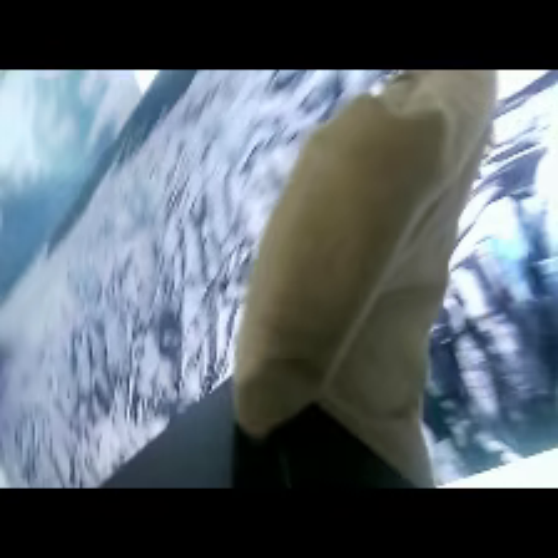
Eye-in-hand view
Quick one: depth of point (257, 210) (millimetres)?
The depth is 529 millimetres.
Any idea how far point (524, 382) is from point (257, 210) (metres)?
About 0.269 metres apart.
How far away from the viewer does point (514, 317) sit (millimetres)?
Maybe 377 millimetres.
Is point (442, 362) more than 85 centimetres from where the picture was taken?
No.
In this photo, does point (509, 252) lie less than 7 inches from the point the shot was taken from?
No.
